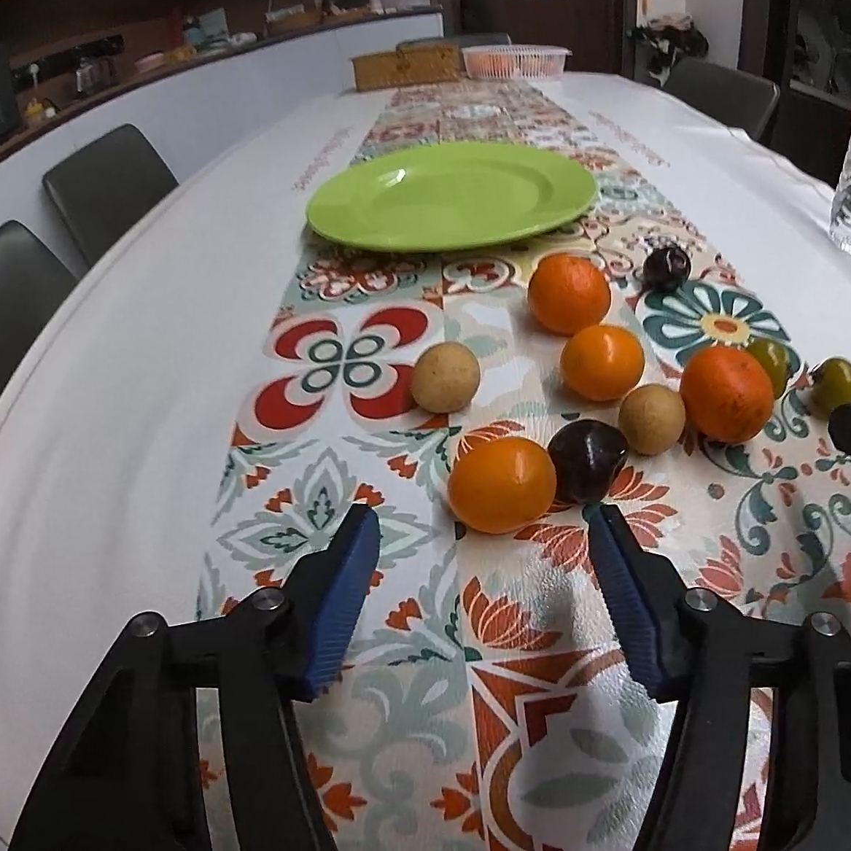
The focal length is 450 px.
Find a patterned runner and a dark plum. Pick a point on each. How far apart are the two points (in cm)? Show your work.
Patterned runner: pixel (409, 640), depth ~ 12.3 cm
Dark plum: pixel (588, 461), depth ~ 14.3 cm
Difference across the image ~ 7.9 cm
Depth difference = 14.3 - 12.3 = 2.0 cm
Total distance = sqrt(difference across the image**2 + depth difference**2) = sqrt(7.9**2 + 2.0**2) = 8.1 cm
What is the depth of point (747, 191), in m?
0.366
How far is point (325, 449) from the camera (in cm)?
17.5
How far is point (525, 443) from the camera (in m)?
0.140
